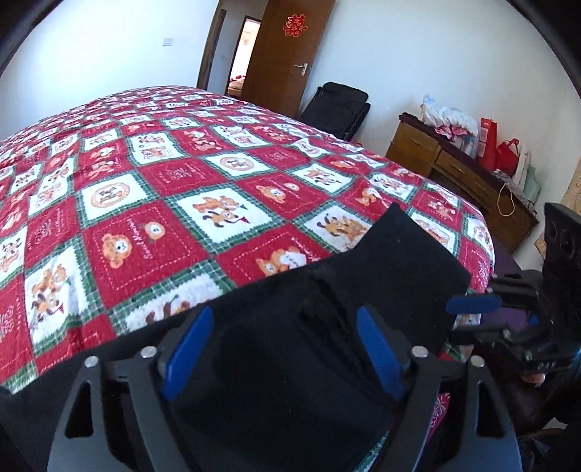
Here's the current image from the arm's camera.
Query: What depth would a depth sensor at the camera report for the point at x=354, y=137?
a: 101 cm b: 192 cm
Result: b: 192 cm
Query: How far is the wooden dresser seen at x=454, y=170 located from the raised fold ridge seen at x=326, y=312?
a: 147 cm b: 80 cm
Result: a: 147 cm
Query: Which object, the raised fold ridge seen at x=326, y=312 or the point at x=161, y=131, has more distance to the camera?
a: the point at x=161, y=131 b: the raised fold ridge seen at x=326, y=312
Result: a: the point at x=161, y=131
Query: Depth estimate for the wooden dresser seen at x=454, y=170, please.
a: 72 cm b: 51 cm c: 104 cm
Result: c: 104 cm
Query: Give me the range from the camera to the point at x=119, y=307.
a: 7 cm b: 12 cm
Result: b: 12 cm
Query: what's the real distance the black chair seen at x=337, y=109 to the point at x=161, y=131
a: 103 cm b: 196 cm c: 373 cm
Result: b: 196 cm
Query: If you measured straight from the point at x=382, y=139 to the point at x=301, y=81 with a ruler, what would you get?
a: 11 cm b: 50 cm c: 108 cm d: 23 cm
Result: c: 108 cm
